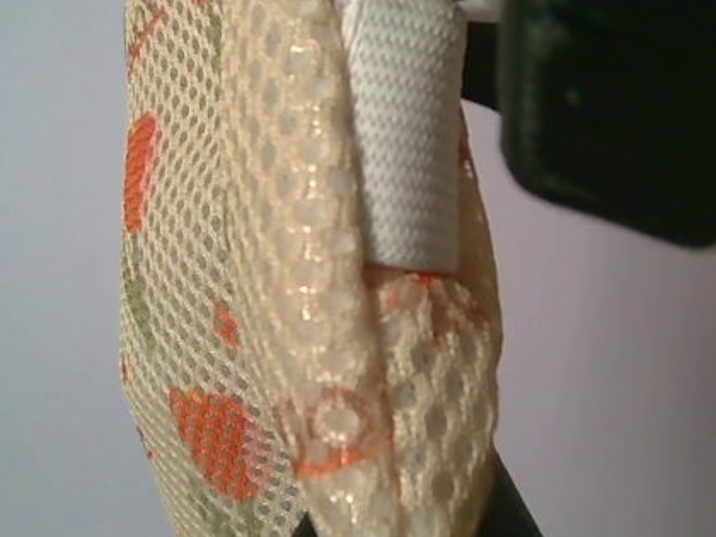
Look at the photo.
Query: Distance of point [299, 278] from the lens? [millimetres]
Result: Approximately 68 mm.
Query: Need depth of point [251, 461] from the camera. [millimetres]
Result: Looks like 104 mm.
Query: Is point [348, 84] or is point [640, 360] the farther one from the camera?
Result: It's point [640, 360].
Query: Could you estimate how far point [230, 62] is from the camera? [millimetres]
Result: Close to 76 mm.
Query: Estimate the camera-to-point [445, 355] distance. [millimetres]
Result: Depth: 66 mm.
